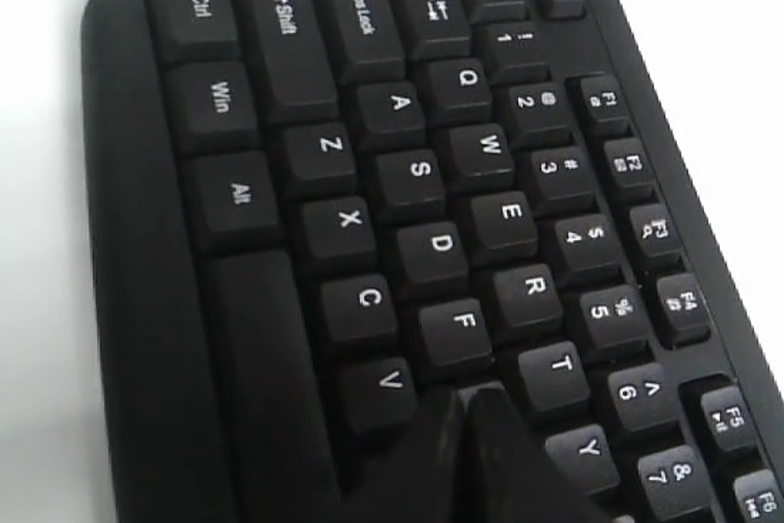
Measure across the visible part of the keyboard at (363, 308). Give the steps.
Physical size ≈ 14.8 cm
Opposite edges: (97, 308), (741, 308)
Apparent size = 741 - 97 = 644 px
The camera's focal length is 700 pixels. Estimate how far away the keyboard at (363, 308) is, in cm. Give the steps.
Distance = focal length × physical size / apparent size = 700 × 14.8 / 644 = 16.1 cm
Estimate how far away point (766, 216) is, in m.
0.218
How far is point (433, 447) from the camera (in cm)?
9.3
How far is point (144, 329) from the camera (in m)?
0.143
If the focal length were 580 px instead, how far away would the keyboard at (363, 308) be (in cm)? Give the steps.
Distance = focal length × physical size / apparent size = 580 × 14.8 / 644 = 13.3 cm
